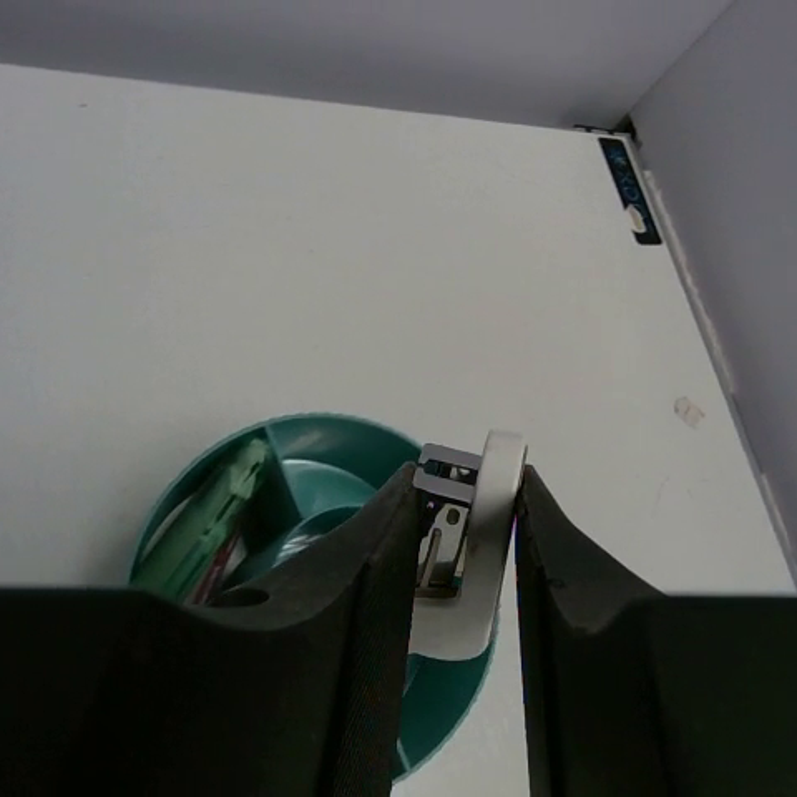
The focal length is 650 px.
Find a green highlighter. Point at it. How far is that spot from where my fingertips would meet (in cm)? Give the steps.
Where the fingertips would meet: at (467, 481), depth ≈ 14.9 cm
Green highlighter: at (180, 560), depth ≈ 24.3 cm
Forward = object depth − fingertip depth = 24.3 − 14.9 = 9.4 cm
Right of the fingertips ≈ -11.2 cm
Down from the fingertips ≈ 4.1 cm
Total distance = √(forward² + right² + down²) = √(9.4² + (-11.2)² + 4.1²) = 15.2 cm
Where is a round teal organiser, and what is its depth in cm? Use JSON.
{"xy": [322, 465], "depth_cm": 31.4}
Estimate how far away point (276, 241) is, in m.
0.393
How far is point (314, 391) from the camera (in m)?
0.375
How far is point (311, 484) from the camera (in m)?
0.319
